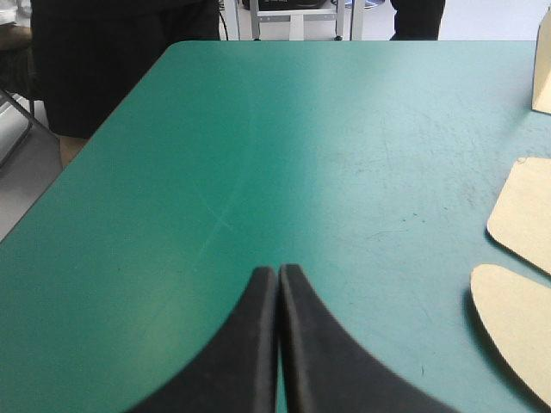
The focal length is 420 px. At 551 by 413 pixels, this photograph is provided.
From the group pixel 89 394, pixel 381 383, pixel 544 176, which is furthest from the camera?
pixel 544 176

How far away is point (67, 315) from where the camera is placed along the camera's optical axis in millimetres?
306

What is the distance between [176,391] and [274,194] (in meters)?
0.35

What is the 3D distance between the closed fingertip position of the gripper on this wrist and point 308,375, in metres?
0.05

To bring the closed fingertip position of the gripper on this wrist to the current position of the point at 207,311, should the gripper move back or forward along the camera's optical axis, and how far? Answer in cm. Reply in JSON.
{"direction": "forward", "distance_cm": 18.6}

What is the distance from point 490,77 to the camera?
59.9cm

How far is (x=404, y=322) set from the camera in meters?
0.29

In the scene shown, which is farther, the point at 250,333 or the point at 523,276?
the point at 523,276

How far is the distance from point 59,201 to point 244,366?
1.294ft

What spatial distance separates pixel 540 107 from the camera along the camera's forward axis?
1.697 feet

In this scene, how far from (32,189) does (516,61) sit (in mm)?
1504

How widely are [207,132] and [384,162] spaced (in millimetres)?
208

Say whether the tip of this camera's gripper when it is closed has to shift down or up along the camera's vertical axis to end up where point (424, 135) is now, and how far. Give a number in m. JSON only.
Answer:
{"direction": "up", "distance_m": 0.088}

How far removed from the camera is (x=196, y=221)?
383 mm

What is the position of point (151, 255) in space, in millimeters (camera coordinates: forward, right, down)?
(351, -99, 57)

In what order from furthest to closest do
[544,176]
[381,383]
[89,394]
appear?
[544,176] → [89,394] → [381,383]

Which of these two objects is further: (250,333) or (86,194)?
(86,194)

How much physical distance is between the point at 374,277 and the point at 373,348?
0.06 metres

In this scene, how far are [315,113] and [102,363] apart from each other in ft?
1.22

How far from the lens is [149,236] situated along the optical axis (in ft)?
1.21

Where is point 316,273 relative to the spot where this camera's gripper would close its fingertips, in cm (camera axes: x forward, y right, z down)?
(21.1, 3.3, 3.7)

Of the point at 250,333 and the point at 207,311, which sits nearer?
the point at 250,333

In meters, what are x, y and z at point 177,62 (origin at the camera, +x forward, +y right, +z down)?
(0.685, -0.151, -0.198)

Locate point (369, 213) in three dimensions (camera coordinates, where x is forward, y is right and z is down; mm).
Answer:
(384, 88, 26)

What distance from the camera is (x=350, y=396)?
2.40 inches

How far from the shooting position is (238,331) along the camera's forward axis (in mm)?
83

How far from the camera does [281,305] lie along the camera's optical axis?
9.7 centimetres
